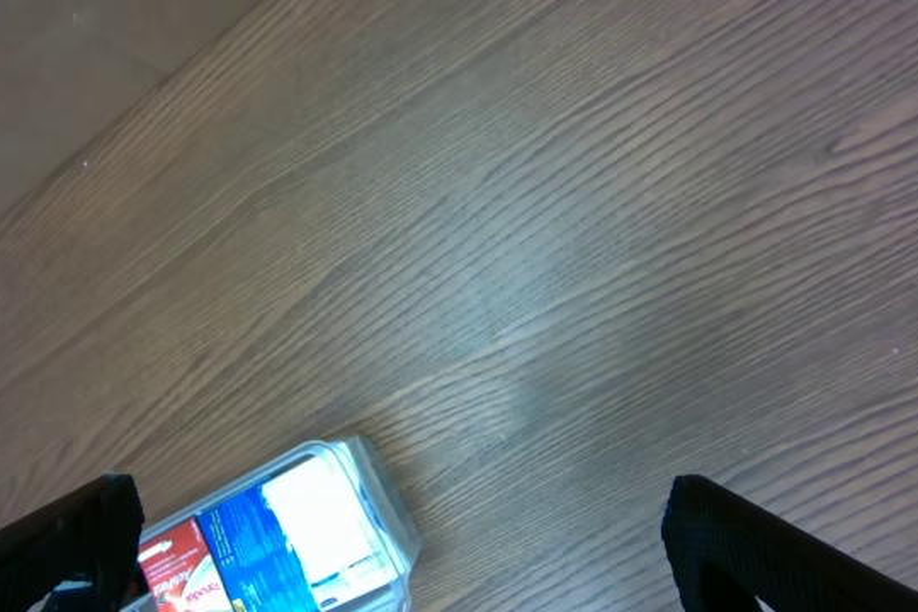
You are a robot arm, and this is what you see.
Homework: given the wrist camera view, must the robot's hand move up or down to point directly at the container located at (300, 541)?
down
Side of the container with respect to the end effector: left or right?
left
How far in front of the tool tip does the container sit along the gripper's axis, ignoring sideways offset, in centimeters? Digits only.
24.4
